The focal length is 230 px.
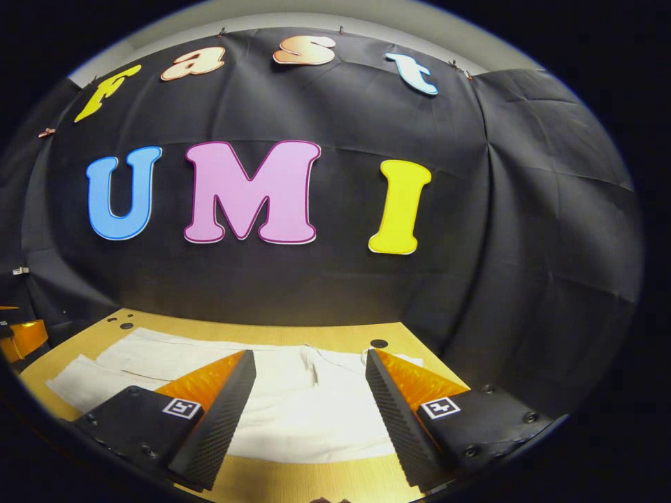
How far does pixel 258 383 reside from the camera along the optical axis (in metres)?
0.363

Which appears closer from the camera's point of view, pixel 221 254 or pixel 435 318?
pixel 221 254

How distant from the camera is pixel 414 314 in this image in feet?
2.473

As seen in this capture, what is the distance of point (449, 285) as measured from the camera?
74.7 cm

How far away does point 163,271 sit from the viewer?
19.55 inches

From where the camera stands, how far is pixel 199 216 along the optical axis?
18.65 inches

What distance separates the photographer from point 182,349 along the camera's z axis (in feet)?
1.352

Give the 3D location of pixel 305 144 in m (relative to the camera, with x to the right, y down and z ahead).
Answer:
(-0.066, -0.299, 0.491)

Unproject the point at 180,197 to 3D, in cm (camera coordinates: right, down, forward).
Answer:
(-38.8, -16.2, 45.4)

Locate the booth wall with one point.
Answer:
(527,230)

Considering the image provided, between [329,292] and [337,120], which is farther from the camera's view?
[329,292]

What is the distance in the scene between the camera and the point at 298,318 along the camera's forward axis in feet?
2.121

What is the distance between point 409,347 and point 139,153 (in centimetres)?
101.1

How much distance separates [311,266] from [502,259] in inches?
27.21

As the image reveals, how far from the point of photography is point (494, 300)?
0.644 m

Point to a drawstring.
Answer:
(367, 353)

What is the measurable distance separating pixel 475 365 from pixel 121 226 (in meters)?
1.258

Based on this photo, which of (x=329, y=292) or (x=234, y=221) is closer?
(x=234, y=221)

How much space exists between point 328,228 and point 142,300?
641 millimetres
